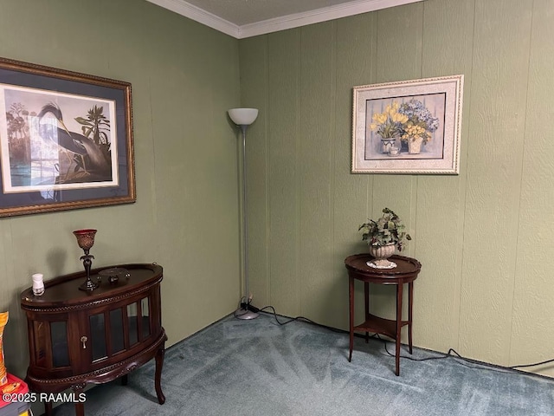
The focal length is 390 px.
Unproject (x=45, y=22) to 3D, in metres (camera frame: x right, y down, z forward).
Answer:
(-1.22, -0.98, 2.07)

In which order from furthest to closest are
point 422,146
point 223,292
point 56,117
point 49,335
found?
point 223,292
point 422,146
point 56,117
point 49,335

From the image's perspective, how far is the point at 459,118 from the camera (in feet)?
8.50

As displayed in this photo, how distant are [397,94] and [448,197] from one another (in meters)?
0.80

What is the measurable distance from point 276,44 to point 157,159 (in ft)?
4.63

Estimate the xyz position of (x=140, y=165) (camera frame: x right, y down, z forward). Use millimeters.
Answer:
(-913, -287, 2627)

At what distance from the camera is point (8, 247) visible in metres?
1.98

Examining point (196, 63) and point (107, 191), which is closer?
point (107, 191)

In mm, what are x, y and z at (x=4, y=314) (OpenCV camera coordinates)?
(-1216, 473, 1751)

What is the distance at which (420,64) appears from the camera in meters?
2.70

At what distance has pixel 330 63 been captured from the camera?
305cm

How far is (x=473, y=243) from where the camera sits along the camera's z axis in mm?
2633

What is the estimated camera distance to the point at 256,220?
3.53 m

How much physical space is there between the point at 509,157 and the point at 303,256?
66.1 inches

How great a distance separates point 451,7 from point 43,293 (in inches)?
115

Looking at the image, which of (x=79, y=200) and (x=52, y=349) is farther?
(x=79, y=200)

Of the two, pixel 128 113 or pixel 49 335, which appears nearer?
pixel 49 335

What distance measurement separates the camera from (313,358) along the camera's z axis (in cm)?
276

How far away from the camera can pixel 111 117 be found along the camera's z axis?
7.92 feet

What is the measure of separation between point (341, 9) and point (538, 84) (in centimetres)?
144

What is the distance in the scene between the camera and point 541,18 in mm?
2330

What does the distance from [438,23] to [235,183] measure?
198cm

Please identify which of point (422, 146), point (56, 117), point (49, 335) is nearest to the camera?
point (49, 335)
